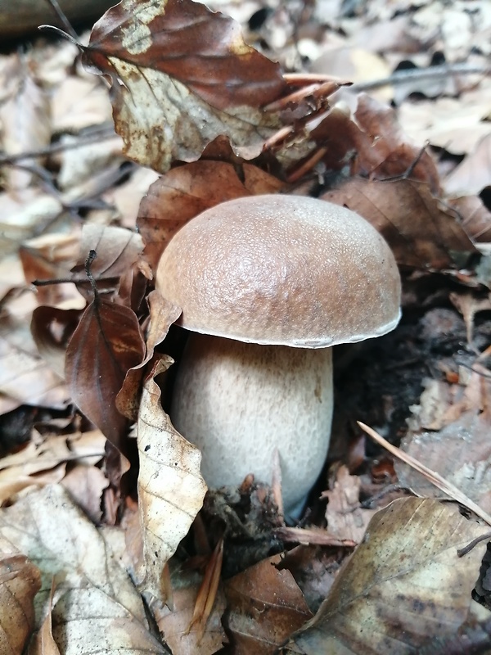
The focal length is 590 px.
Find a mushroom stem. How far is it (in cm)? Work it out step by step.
Pixel: (256, 412)
Endpoints: (184, 356), (323, 463)
Span in the image = sqrt((323 - 184)^2 + (463 - 356)^2) = 175 px
True span: about 5.4 cm
Depth = focal length * true span / span in the image = 590 * 5.4 / 175 = 18.2 cm
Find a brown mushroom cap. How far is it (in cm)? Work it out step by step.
Pixel: (282, 273)
Endpoints: (159, 262), (398, 283)
Span in the image = sqrt((398 - 159)^2 + (283 - 262)^2) = 240 px
True span: about 6.4 cm
Depth = focal length * true span / span in the image = 590 * 6.4 / 240 = 15.7 cm
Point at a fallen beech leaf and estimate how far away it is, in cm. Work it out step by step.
Pixel: (164, 485)
Endpoints: (161, 599), (164, 357)
Span in the image = sqrt((164 - 161)^2 + (599 - 357)^2) = 242 px
True span: about 6.1 cm
Depth = focal length * true span / span in the image = 590 * 6.1 / 242 = 14.9 cm
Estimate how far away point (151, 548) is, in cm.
14.5
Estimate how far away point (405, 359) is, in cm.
22.1
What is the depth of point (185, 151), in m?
0.209
